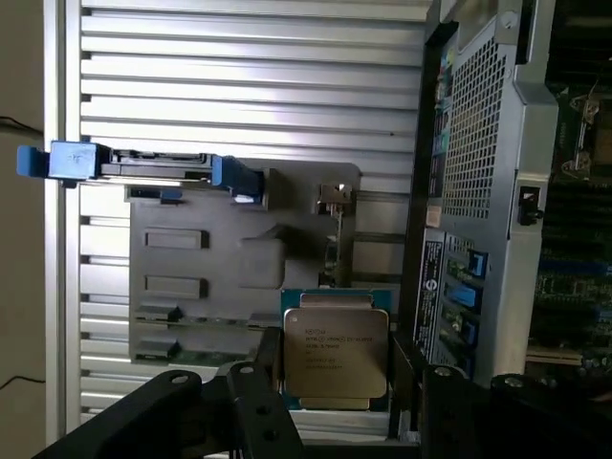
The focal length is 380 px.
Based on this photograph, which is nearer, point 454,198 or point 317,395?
point 317,395

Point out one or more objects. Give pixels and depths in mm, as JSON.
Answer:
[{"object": "cpu", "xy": [335, 349], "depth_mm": 142}]

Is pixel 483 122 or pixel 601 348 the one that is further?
pixel 601 348

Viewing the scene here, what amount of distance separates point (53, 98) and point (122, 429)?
384 mm

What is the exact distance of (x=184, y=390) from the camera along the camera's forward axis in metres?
0.096

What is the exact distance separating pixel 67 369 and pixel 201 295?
0.167 meters

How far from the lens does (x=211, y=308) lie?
1.193ft

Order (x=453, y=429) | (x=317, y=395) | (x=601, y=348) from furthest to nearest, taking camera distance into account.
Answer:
(x=601, y=348), (x=317, y=395), (x=453, y=429)

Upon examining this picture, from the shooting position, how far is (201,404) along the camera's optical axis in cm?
9.9

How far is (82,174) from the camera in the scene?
202mm

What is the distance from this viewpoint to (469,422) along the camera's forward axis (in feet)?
0.263

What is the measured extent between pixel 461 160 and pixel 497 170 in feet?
0.193

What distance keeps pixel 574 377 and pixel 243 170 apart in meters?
0.348

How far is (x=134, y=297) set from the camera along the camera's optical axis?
0.363m

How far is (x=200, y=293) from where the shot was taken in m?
0.357

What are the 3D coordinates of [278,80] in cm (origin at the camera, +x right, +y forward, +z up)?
(-2.5, 35.1, 14.3)

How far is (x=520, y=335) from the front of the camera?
19.2cm

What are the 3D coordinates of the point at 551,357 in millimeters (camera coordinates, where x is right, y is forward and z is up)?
(221, 335, -111)
